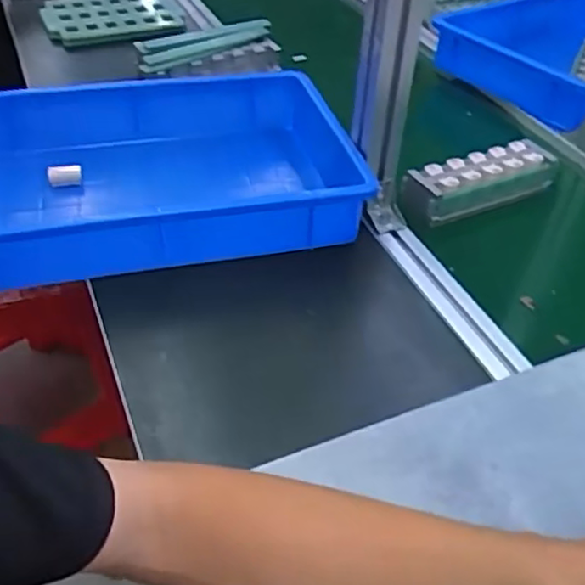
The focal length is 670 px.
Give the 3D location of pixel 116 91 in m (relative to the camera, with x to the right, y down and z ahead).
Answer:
(-0.214, -0.245, 0.816)

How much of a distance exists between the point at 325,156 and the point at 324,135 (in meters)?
0.029

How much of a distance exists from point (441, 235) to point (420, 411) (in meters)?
0.340

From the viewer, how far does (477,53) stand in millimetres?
996

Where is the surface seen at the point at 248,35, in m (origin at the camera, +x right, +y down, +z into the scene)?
(-0.067, -0.389, 1.009)

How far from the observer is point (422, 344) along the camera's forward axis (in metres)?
0.610

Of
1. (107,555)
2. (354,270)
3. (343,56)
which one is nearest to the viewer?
(107,555)

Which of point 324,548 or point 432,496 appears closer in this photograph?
point 324,548

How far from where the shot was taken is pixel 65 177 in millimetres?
774

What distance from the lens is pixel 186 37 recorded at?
100.6 centimetres

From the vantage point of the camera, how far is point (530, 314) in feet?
3.464

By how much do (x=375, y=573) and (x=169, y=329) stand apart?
330 mm

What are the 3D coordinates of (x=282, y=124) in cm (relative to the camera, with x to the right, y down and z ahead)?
(-1.3, -21.6, 86.0)

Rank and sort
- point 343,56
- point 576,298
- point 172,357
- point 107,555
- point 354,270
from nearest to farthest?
point 107,555, point 172,357, point 354,270, point 576,298, point 343,56

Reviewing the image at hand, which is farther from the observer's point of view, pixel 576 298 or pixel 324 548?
pixel 576 298

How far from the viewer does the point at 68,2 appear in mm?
1208

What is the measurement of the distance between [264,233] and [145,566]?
356mm

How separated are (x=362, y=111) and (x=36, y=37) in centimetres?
68.3

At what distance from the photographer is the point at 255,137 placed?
2.856 ft

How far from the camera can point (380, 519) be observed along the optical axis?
394 millimetres

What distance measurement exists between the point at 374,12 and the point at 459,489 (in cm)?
43.3

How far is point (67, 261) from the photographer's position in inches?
24.06

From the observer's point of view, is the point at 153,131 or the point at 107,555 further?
the point at 153,131
